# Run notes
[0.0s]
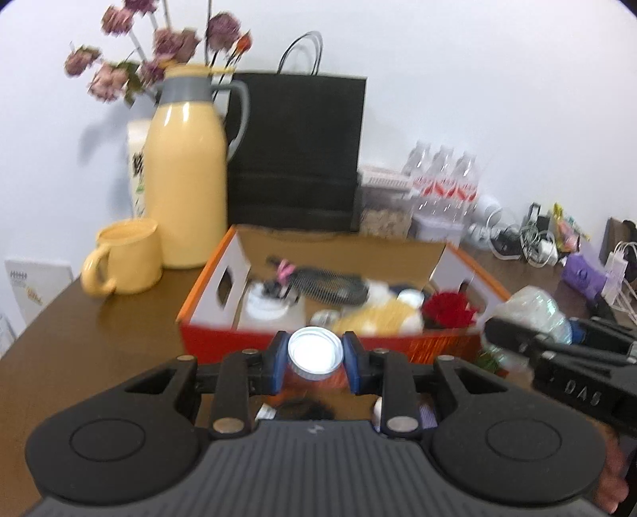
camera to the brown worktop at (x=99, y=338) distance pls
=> Approx. 263 millimeters.
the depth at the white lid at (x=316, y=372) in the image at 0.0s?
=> Approx. 124 millimeters.
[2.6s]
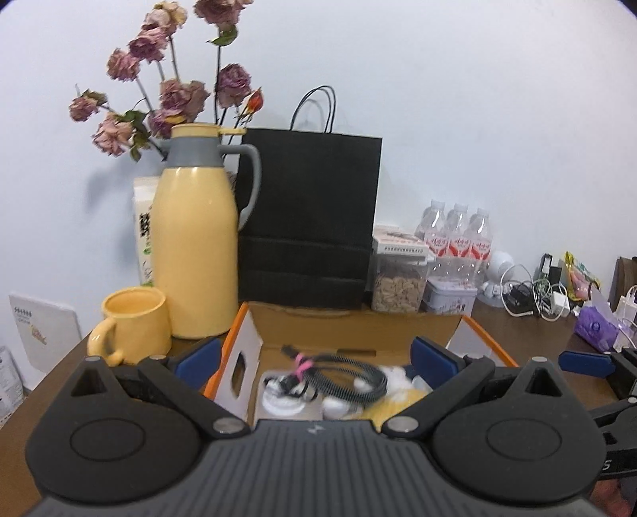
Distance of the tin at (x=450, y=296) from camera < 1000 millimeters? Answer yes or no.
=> Yes.
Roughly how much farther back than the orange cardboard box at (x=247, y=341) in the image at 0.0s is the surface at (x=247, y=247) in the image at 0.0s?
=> Approx. 211 millimeters.
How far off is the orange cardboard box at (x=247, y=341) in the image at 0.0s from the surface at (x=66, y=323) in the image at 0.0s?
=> Approx. 271 millimeters.
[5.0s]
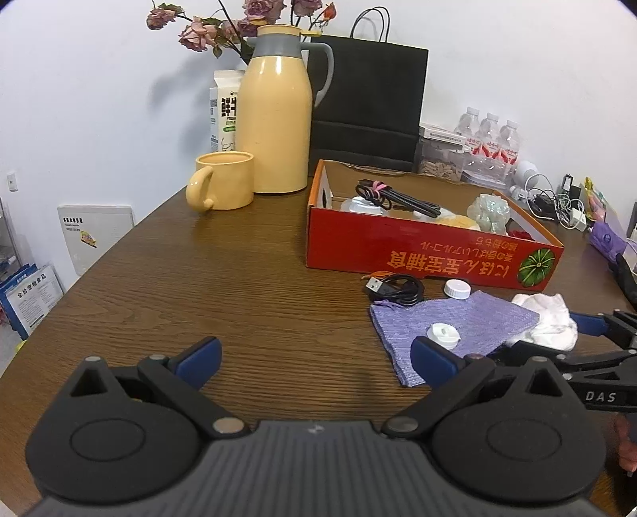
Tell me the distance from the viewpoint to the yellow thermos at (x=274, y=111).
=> Approx. 443 millimeters.
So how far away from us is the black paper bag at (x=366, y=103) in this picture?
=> Approx. 558 millimeters.
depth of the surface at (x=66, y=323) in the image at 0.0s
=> Approx. 270 millimeters.
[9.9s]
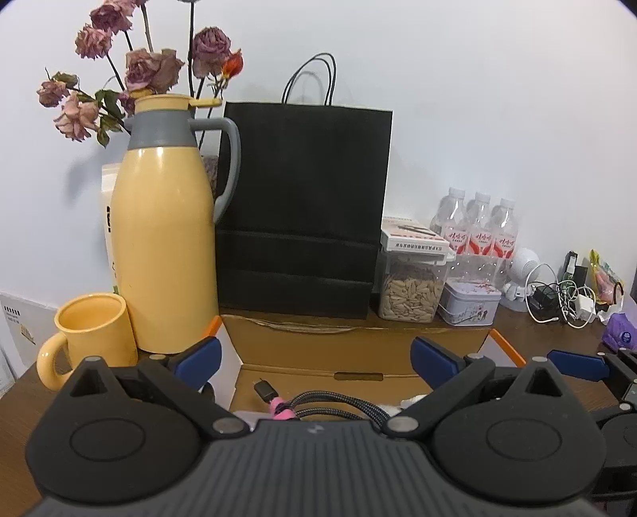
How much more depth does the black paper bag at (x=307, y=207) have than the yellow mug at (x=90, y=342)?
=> Approx. 197 millimeters.
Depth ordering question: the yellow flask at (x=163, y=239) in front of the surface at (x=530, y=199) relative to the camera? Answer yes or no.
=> Yes.
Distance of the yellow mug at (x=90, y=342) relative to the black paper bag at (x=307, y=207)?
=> Approx. 341 millimeters.
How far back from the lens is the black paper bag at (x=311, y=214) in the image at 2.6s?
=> Approx. 526 millimeters.
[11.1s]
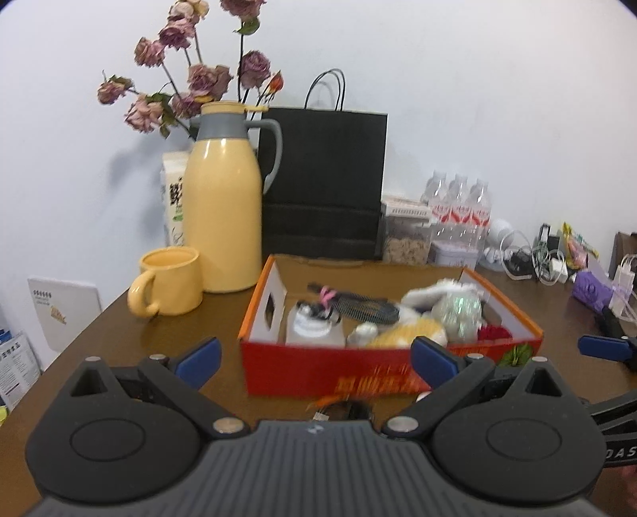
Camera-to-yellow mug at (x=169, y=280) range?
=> Approx. 381 millimeters.
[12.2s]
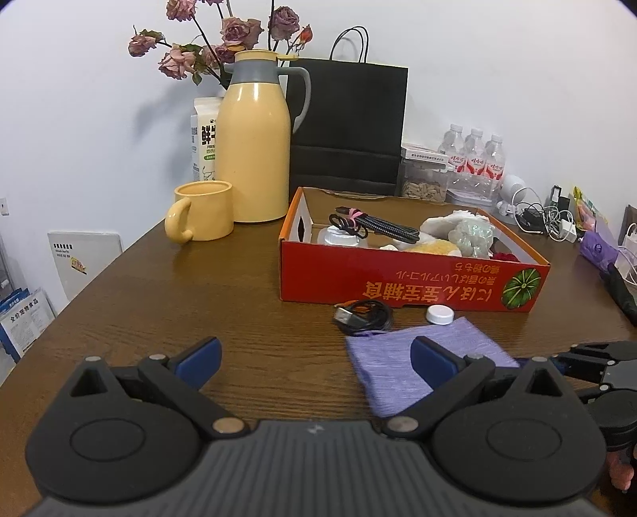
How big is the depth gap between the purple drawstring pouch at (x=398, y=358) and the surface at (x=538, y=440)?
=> Approx. 199 millimeters.
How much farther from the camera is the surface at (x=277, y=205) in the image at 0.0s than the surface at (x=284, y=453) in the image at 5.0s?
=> 506 millimeters.
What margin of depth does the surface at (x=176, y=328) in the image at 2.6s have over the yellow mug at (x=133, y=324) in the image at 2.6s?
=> Approx. 86 millimeters.
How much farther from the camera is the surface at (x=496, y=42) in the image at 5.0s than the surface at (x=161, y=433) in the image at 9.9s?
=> 456 millimeters.
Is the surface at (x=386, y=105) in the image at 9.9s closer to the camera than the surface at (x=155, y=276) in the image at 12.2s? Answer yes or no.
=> No.
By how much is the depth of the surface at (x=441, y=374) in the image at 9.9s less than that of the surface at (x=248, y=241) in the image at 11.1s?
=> 378 millimeters.
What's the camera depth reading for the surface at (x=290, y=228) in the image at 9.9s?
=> Approx. 444 millimeters.
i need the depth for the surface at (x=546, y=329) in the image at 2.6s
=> Approx. 517 millimeters.
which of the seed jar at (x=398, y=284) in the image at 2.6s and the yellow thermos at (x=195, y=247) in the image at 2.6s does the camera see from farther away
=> The seed jar.
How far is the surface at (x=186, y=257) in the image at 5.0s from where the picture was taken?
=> Approx. 325 millimeters.
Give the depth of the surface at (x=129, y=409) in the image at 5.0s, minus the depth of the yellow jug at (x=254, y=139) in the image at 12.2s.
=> -398 millimeters.
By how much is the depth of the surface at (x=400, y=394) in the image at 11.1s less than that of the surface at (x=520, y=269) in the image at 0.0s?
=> 294 millimeters.
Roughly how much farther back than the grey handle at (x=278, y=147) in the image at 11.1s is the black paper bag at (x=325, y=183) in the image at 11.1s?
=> Approx. 124 millimeters.
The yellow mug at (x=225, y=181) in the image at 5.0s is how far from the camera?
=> Approx. 420 millimeters.
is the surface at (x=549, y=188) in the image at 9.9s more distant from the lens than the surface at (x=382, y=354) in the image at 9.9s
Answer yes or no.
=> Yes.
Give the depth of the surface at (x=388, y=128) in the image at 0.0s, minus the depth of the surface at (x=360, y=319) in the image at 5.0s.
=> 348 millimeters.
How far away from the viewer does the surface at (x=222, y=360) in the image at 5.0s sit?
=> Approx. 209 millimeters.
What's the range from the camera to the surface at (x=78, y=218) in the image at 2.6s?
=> Approx. 607 millimeters.
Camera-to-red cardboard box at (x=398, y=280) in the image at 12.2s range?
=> Approx. 297 millimeters.
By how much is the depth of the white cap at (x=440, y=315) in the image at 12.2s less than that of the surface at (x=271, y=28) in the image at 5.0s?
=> 95 millimeters.
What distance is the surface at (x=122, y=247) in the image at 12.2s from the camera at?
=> Approx. 848 millimeters.
